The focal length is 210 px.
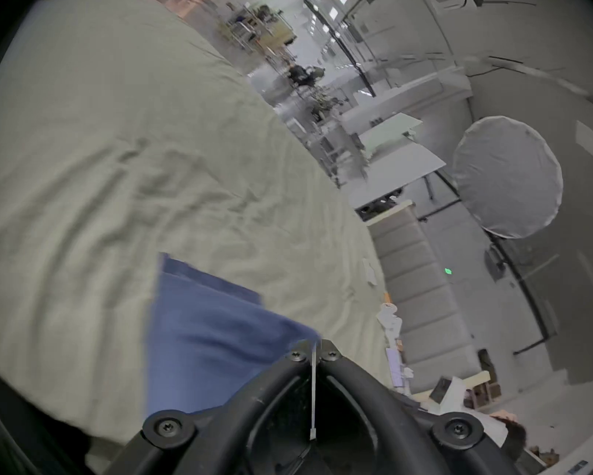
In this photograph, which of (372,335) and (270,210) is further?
(372,335)

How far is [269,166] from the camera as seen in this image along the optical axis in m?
0.544

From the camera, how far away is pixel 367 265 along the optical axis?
3.048 feet

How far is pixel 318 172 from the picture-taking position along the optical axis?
1.012 m

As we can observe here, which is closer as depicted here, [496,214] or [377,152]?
[496,214]

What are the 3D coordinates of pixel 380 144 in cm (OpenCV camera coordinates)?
(159.5, -184.5, 362.8)

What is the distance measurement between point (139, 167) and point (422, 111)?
7.182 meters

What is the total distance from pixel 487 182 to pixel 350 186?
268.1 cm

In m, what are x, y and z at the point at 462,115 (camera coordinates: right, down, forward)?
(5.639, -4.425, 4.961)

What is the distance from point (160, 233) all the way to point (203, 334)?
4.78 inches

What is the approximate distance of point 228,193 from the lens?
0.350 m

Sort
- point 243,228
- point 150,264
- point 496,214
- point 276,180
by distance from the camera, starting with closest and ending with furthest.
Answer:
1. point 150,264
2. point 243,228
3. point 276,180
4. point 496,214

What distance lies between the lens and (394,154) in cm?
343.4

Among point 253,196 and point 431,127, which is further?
point 431,127

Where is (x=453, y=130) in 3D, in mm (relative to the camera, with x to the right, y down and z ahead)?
(5530, -3986, 5487)

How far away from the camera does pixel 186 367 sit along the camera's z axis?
0.519ft

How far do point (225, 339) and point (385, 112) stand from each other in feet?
21.795

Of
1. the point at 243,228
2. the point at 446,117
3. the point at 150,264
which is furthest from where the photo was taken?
the point at 446,117

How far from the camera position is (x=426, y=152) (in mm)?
2880

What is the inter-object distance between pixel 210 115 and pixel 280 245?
13.23 inches

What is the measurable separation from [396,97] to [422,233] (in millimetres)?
5747

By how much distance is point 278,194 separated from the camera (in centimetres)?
51.5

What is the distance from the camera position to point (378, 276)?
1.040m
